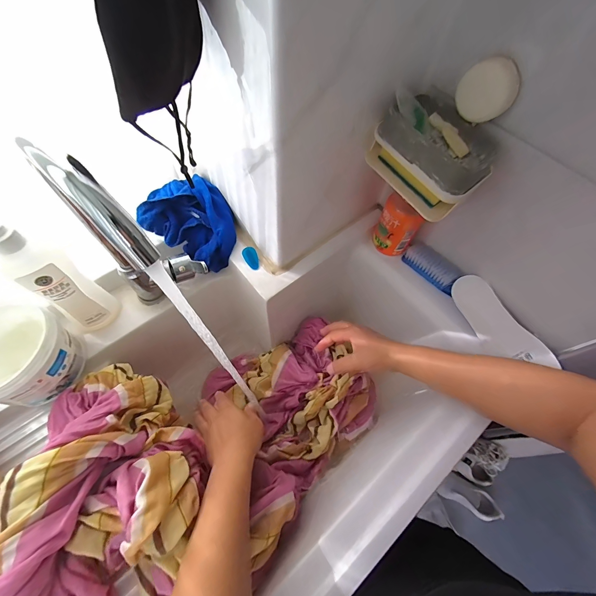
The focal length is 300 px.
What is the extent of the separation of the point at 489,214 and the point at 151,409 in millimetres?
536

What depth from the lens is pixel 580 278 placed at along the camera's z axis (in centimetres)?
37.5

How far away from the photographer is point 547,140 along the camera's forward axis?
1.008 feet

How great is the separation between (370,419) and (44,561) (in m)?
0.45

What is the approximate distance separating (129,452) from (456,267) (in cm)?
52.2

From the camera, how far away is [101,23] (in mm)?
223

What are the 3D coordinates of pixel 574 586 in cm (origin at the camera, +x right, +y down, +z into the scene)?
(88.6, 92.2, 94.7)

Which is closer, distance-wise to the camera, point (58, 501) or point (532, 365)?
point (58, 501)

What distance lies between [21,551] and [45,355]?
0.625 ft

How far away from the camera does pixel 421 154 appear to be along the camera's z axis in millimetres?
321

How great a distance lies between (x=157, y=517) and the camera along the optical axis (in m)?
0.29

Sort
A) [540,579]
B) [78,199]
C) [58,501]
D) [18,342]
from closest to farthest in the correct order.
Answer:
[78,199]
[58,501]
[18,342]
[540,579]

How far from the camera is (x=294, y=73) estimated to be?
9.63 inches

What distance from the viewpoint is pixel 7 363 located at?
38.2cm

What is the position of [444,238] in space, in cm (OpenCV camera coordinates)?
(24.0, -9.7, 48.5)

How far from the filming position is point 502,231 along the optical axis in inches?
16.36

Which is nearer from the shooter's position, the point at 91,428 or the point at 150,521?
the point at 150,521

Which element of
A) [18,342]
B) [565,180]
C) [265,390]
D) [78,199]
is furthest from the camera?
[265,390]

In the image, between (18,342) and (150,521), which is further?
(18,342)

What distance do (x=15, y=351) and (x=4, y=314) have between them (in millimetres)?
51

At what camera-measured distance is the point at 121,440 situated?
32.3 cm

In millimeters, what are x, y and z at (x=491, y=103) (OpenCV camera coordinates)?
(206, -207, 315)

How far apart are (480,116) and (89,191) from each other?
38.7 centimetres
